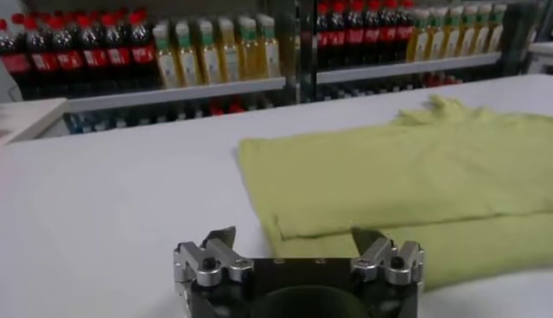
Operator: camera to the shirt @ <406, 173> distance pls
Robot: 35.9 centimeters, roughly.
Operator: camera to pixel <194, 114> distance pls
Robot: 117.6 centimeters, roughly.
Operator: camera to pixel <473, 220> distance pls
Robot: 28.4 centimeters, roughly.
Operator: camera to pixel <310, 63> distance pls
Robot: 97.0 centimeters, roughly.
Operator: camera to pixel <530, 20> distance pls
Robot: 114.6 centimeters, roughly.
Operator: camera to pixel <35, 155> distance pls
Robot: 43.4 centimeters, roughly.
